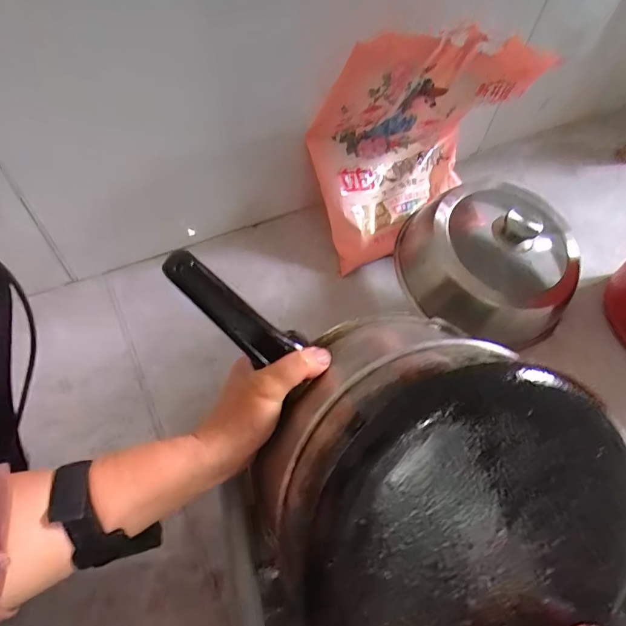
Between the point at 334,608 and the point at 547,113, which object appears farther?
the point at 547,113

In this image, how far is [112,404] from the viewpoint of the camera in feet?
1.835

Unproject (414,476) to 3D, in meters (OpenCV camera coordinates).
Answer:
(0.058, 0.093, 0.246)

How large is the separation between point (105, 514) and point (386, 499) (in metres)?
0.192

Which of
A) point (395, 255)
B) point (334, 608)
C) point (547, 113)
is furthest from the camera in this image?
point (547, 113)

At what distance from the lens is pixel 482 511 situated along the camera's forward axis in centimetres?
25.8

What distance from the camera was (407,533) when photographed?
24.6 cm

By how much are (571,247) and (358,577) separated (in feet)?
2.087

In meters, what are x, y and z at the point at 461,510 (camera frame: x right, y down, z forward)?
(0.087, 0.116, 0.254)

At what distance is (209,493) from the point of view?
18.99 inches

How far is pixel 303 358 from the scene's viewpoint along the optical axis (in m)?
0.332

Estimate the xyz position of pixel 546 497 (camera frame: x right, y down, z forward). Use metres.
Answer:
(0.144, 0.114, 0.266)

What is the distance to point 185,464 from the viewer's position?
12.35 inches

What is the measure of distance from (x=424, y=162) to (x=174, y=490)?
2.111 feet

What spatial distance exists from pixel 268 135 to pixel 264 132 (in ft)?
0.064

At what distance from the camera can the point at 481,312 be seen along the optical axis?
24.83 inches

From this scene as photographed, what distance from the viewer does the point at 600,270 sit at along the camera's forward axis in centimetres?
72.3

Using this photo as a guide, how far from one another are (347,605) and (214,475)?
0.432ft

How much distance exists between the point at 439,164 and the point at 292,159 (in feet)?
0.842

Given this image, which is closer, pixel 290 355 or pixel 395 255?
pixel 290 355

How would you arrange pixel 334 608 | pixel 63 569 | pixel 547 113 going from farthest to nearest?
pixel 547 113
pixel 63 569
pixel 334 608

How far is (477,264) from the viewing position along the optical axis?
2.103ft

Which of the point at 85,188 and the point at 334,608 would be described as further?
the point at 85,188
